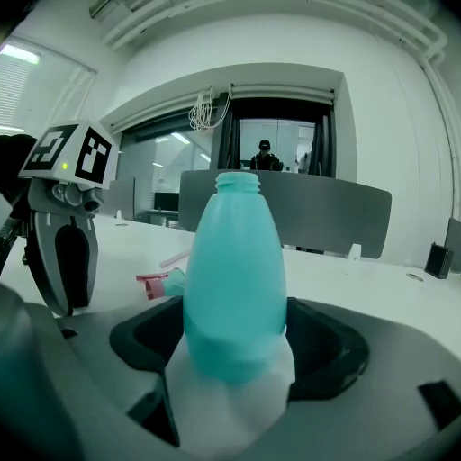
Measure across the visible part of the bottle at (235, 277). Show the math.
True size ≈ 5.7 cm
Opposite edges: (186, 277), (284, 277)
Apparent size = 284 - 186 = 98 px
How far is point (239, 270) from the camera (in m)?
0.066
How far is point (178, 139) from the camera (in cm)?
124.3
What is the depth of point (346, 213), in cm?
35.6
